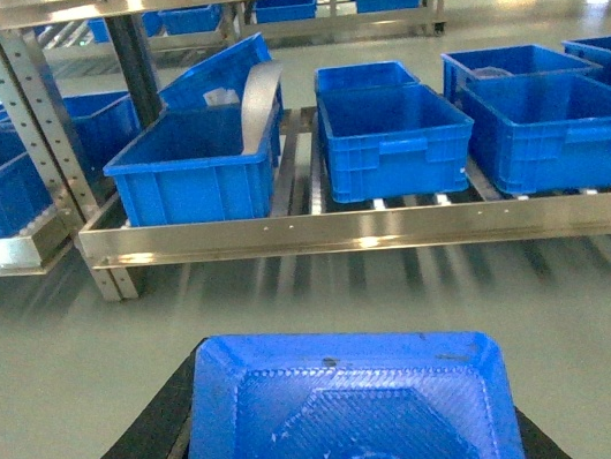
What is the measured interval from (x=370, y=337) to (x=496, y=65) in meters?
1.943

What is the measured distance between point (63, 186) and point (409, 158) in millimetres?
847

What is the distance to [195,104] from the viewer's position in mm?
1469

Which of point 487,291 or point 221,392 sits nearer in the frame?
point 221,392

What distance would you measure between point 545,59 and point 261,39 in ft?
3.291

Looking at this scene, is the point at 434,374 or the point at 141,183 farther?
the point at 141,183

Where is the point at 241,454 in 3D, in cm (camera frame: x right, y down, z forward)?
(-0.8, 3.0, 6.0)

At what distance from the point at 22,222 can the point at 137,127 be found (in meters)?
0.735

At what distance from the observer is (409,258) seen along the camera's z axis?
1453 millimetres

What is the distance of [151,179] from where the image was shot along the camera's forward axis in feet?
3.318

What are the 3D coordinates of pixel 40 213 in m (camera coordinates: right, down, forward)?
(-0.722, -0.042, 1.247)

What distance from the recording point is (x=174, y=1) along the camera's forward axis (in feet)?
2.575

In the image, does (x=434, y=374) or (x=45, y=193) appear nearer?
(x=434, y=374)

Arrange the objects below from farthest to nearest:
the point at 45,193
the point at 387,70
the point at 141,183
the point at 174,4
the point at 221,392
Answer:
the point at 387,70
the point at 45,193
the point at 141,183
the point at 174,4
the point at 221,392

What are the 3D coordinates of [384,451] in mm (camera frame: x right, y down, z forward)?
(10, 29, 61)

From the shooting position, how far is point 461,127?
1.035 m

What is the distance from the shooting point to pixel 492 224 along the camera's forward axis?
1.041 metres

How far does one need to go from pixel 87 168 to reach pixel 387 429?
124.2 centimetres

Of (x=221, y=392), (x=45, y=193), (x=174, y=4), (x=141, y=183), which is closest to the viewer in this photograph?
(x=221, y=392)

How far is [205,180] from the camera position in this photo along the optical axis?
3.312ft

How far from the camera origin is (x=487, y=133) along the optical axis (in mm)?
1155

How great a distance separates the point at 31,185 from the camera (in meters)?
1.218
